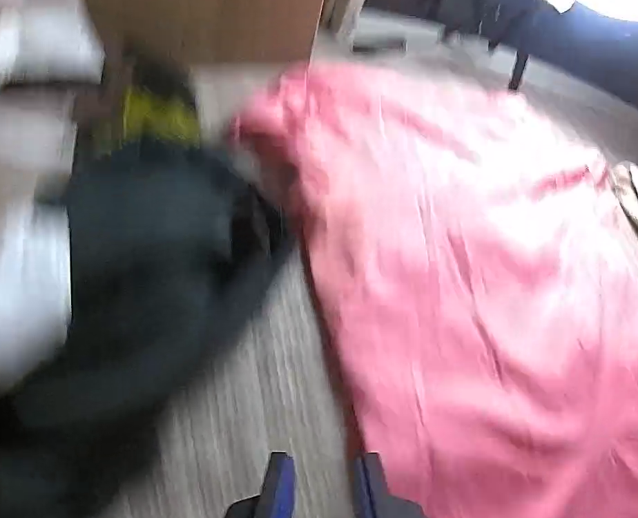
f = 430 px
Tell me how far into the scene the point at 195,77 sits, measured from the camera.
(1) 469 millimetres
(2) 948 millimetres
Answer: 1
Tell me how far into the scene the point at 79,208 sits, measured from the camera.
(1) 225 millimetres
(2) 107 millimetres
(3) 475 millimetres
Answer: 1
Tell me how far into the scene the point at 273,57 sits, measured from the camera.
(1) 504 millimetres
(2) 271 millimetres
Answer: 1
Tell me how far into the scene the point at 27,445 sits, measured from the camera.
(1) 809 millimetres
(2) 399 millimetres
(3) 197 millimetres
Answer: 3
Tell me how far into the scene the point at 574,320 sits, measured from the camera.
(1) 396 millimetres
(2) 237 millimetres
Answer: 1
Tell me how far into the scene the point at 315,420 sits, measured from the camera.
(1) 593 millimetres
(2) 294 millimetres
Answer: 2
